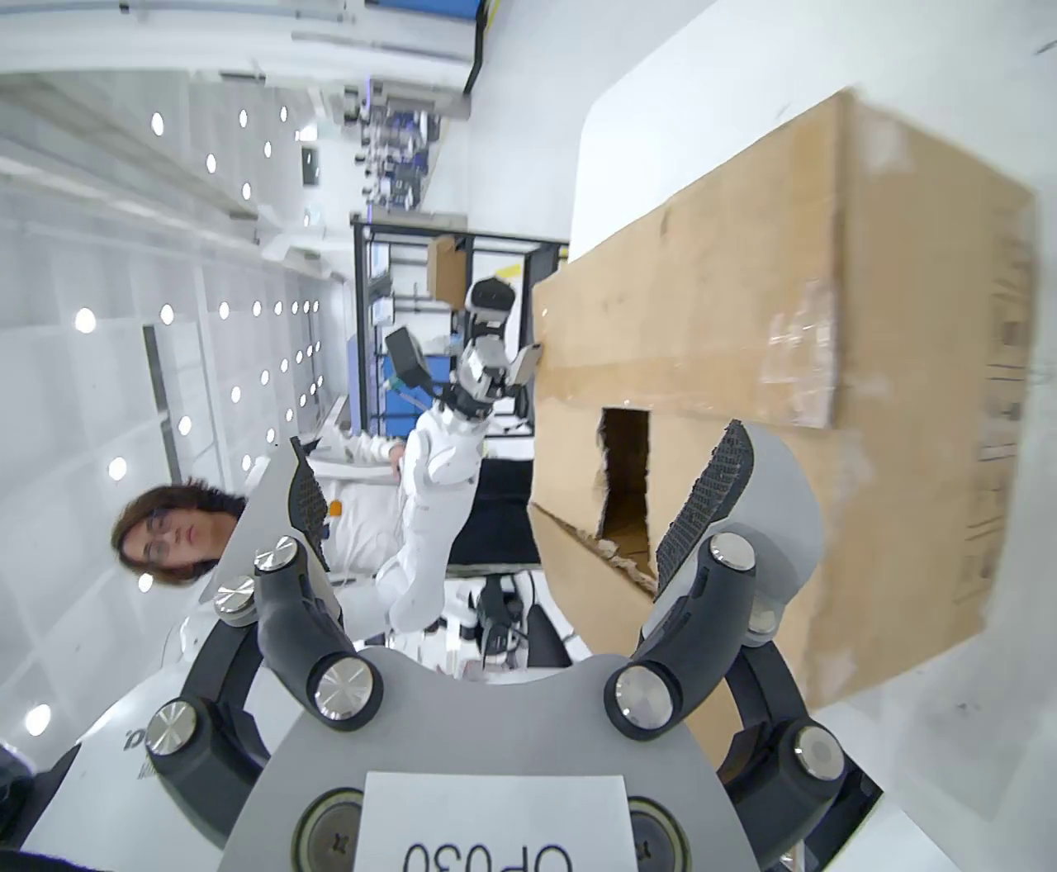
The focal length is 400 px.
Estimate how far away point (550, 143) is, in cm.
228.7
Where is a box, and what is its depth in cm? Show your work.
Location: (446, 262)
Endpoints: (447, 235), (447, 303)
Apparent size = 303 − 235 = 68 px
Real size ≈ 23.5 cm
Depth = focal length × real size / apparent size = 400 × 23.5 / 68 = 138.2 cm
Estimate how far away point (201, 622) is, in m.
0.51
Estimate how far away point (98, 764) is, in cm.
29.7
